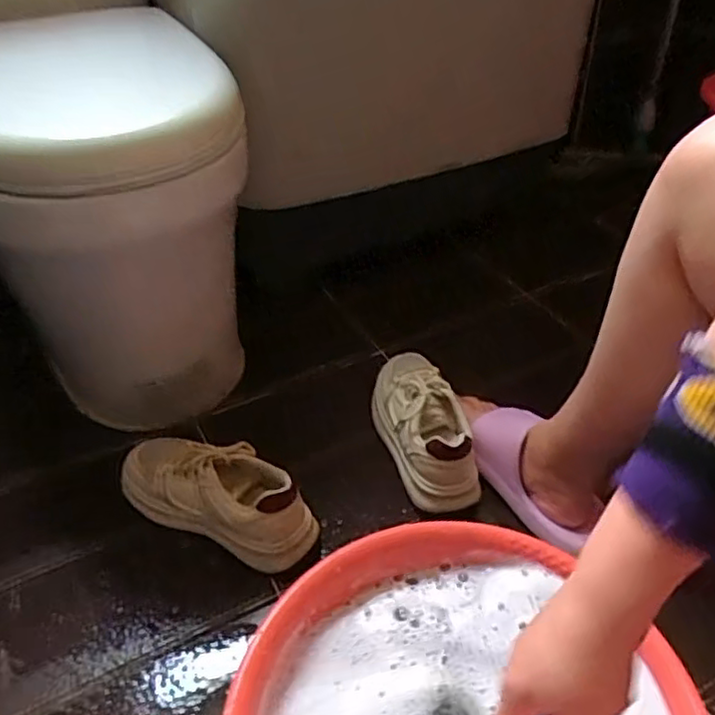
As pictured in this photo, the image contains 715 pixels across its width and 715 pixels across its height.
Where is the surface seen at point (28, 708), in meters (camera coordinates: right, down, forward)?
(-0.311, 0.331, 0.646)

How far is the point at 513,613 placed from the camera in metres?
0.595

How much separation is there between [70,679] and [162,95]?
0.803m

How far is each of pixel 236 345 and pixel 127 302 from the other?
0.172 metres

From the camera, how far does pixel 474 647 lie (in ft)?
1.905

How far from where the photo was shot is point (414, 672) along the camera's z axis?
0.573 m

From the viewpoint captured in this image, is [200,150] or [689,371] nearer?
[689,371]

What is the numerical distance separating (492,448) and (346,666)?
1.053 feet

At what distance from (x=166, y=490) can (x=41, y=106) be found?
634 millimetres

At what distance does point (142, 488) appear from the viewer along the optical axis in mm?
782

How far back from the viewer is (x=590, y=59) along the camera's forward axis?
1.210 m

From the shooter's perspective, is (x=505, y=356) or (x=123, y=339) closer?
(x=123, y=339)

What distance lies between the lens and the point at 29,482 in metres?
0.863

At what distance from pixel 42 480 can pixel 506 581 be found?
23.73 inches

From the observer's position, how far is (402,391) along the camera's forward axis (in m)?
0.836

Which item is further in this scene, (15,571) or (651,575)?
(15,571)

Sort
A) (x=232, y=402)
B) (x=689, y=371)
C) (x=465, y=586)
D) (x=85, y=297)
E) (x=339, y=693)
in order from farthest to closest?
1. (x=232, y=402)
2. (x=85, y=297)
3. (x=465, y=586)
4. (x=339, y=693)
5. (x=689, y=371)

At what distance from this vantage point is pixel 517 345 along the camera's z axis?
1.057 meters

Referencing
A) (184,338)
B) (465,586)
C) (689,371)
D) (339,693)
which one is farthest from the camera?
(184,338)

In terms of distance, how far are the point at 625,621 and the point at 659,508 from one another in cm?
6.6

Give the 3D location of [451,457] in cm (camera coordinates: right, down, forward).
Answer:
(10.6, 11.2, 74.3)

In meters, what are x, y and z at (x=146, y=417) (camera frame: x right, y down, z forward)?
(-0.289, 0.081, 0.914)

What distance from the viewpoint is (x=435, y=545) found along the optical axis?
63.4 cm
